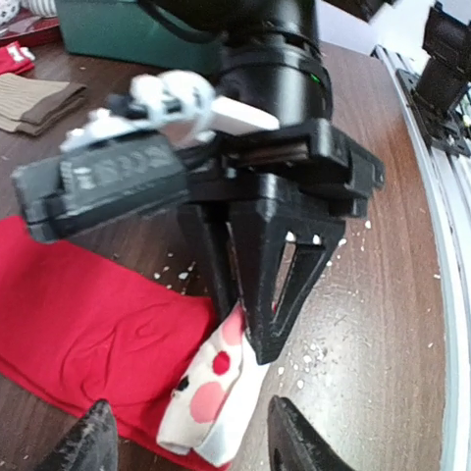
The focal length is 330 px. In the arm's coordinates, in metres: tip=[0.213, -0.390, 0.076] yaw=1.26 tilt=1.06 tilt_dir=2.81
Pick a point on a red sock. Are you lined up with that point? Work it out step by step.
Red sock: pixel (72, 324)
Spot straight below the gripper: (189, 422)
Gap right in the picture ≈ -0.063 m
Gap up in the picture ≈ 0.050 m
Picture right, in the arm's axes = (cos(yaw), sin(yaw)) = (cos(1.26), sin(1.26)) = (0.306, 0.952)
Picture up, in the arm's axes = (-sin(yaw), cos(yaw)) = (-0.952, 0.306)
Move = gap right × picture right + gap up × picture up = -0.063 × (0.306, 0.952) + 0.050 × (-0.952, 0.306) = (-0.067, -0.045) m
Target = tip + move = (0.213, -0.390) + (-0.067, -0.045) = (0.146, -0.435) m
Distance to move = √((-0.067)² + (-0.045)²) = 0.081 m
Lined up (within 0.02 m)? 0.081 ≥ 0.02, so no
